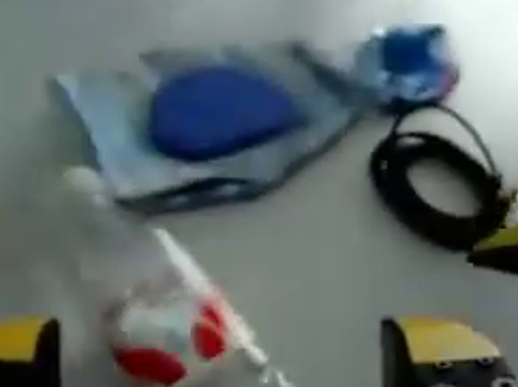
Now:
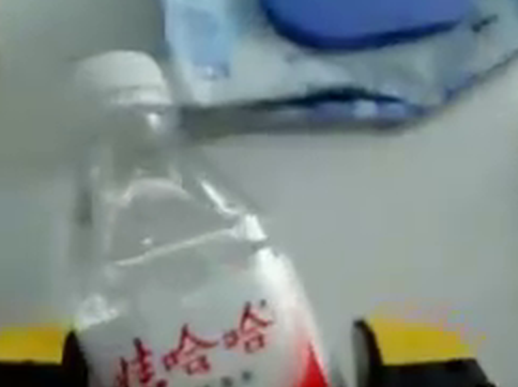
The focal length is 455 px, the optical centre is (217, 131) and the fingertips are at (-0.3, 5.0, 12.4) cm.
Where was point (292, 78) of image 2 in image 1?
[177, 177]
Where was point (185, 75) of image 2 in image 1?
[112, 182]
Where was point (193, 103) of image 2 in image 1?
[119, 197]
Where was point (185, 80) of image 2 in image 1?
[113, 184]
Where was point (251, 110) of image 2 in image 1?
[155, 199]
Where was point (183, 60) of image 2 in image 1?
[109, 173]
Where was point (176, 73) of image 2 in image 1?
[107, 181]
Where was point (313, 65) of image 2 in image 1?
[189, 169]
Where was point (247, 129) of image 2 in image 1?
[155, 212]
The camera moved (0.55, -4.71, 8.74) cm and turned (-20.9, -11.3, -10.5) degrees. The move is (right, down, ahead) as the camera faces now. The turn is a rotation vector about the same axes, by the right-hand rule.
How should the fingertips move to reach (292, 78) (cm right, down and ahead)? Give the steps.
Match in image 1: (177, 177)
Lens distortion: small
Without the rotation = (177, 177) rotated by (20.9, 11.3, 10.5) degrees = (275, 8)
Shift in y = 8 - 78 = -70 px
Pixels from centre = 8 - 131 = -123 px
Depth = (focal length · move down - pixels from centre · move ahead) / shift = (455 · (-4.71) - (-123) · 8.74) / (-70) = (-2143.05 - (-1075.02)) / (-70) = -1068.03 / (-70) = 15.3 cm
Right of the camera = (x - centre x) · depth / focal length = (292 - 217) · 15.3 / 455 = 2.5 cm
Down from the camera = (y - centre y) · depth / focal length = (78 - 131) · 15.3 / 455 = -1.8 cm
From the fingertips = (right, down, depth) - fingertips = (2.5, -1.8, 15.3) - (-0.3, 5.0, 12.4) = (2.8, -6.8, 2.9) cm
Between the fingers? no
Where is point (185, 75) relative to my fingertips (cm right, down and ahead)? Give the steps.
Match in image 1: (112, 182)
Lens distortion: small
Without the rotation = (112, 182) rotated by (20.9, 11.3, 10.5) degrees = (210, 2)
Shift in y = 2 - 75 = -73 px
Pixels from centre = 2 - 131 = -129 px
Depth = (focal length · move down - pixels from centre · move ahead) / shift = (455 · (-4.71) - (-129) · 8.74) / (-73) = (-2143.05 - (-1127.46)) / (-73) = -1015.59 / (-73) = 13.9 cm
Right of the camera = (x - centre x) · depth / focal length = (185 - 217) · 13.9 / 455 = -1.0 cm
Down from the camera = (y - centre y) · depth / focal length = (75 - 131) · 13.9 / 455 = -1.7 cm
From the fingertips = (right, down, depth) - fingertips = (-1.0, -1.7, 13.9) - (-0.3, 5.0, 12.4) = (-0.7, -6.7, 1.5) cm
Between the fingers? no
